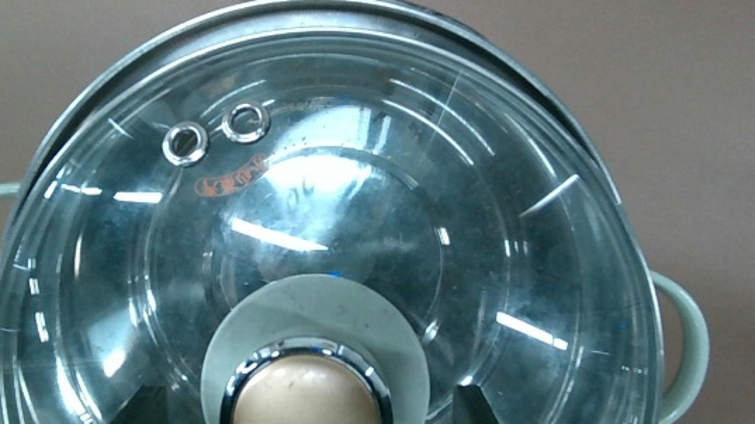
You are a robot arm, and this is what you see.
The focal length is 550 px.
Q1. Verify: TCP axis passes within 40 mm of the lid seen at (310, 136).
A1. Nope.

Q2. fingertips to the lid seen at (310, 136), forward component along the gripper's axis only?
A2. 3.4 cm.

